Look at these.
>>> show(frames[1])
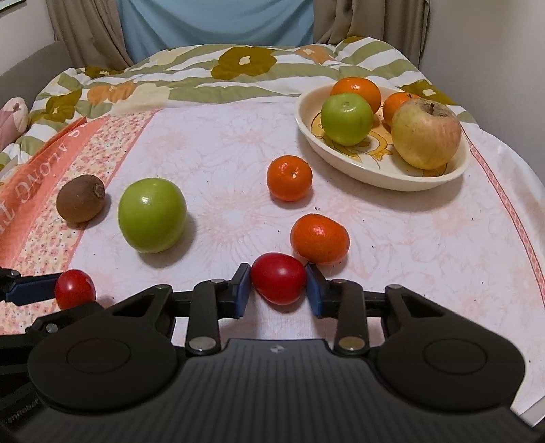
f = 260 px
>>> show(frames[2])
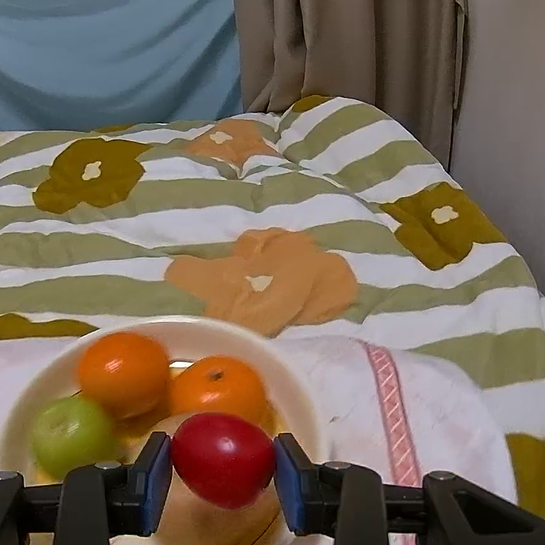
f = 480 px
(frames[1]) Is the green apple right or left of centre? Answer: left
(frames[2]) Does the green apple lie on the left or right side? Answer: left
